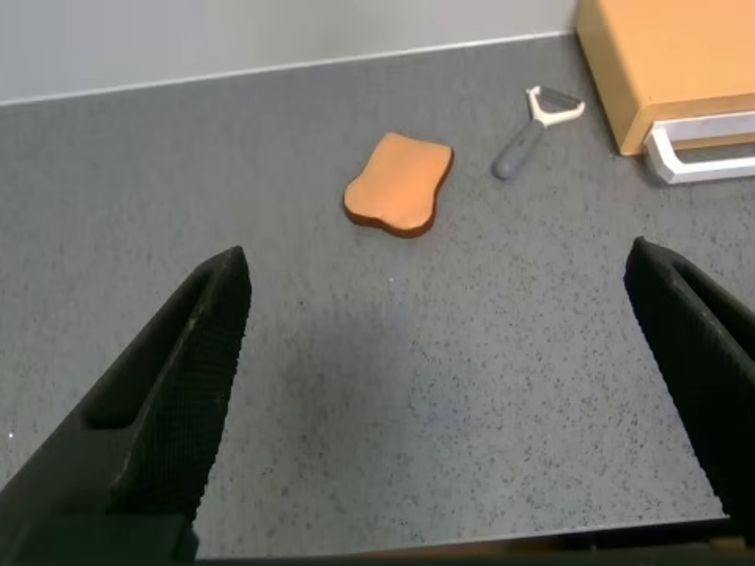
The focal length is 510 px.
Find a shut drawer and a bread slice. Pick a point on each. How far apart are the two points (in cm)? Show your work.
Shut drawer: at (710, 63), depth ≈ 49.7 cm
Bread slice: at (398, 183), depth ≈ 52.6 cm
Offset across the image ≈ 32.8 cm
Depth offset = 52.6 - 49.7 = 2.9 cm
Straight-line distance = √(offset across the image² + depth offset²) = √(32.8² + 2.9²) = 32.9 cm
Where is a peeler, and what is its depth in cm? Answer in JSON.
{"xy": [535, 129], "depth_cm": 55.4}
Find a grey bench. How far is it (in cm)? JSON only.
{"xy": [423, 411], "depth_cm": 44.1}
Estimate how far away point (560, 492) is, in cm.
40.4
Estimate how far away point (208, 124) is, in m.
0.613
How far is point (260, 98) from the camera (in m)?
0.627
